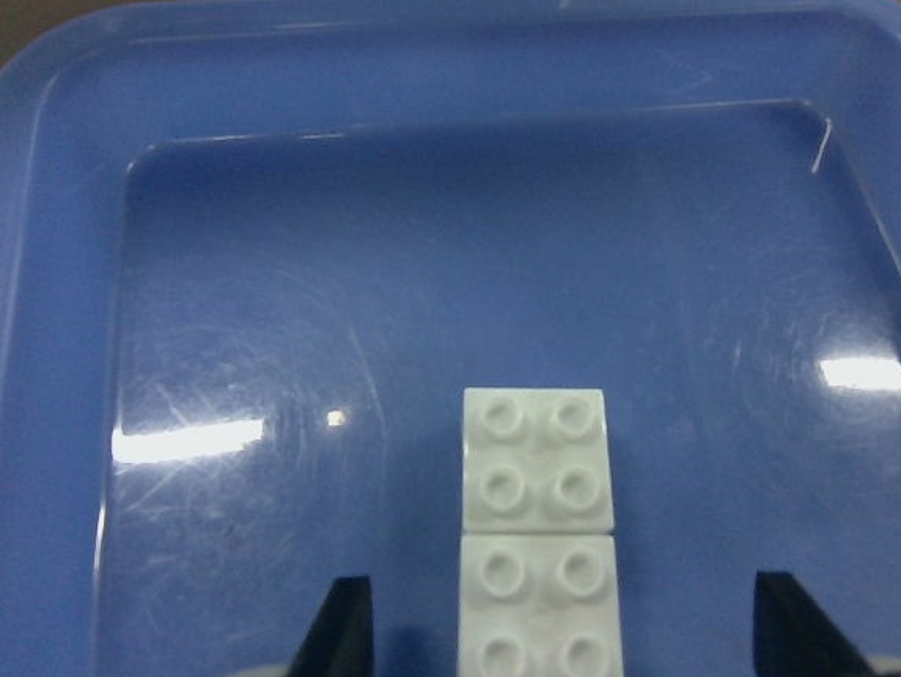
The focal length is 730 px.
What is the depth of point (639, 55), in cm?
22.2
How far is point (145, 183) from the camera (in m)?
0.206
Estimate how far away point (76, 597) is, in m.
0.153
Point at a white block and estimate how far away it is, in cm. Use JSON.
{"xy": [540, 636], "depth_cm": 14.4}
